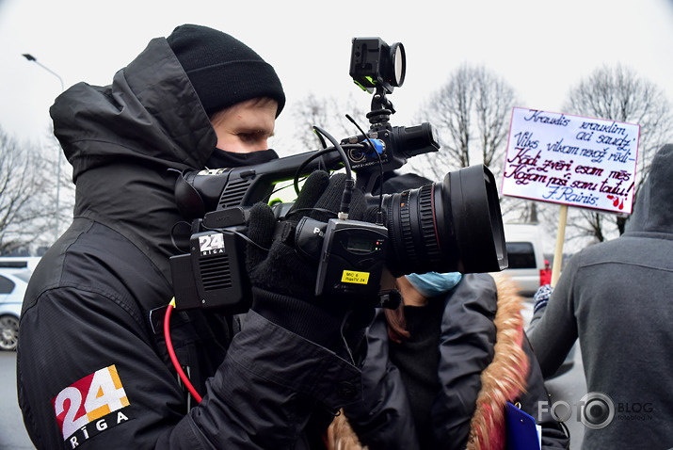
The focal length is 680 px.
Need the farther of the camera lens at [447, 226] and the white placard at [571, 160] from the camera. white placard
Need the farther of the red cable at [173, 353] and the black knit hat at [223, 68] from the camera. black knit hat
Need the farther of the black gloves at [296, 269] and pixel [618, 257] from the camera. pixel [618, 257]
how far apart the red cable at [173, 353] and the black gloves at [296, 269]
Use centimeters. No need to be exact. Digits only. 19
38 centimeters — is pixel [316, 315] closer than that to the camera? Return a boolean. false
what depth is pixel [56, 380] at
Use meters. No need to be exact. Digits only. 0.75
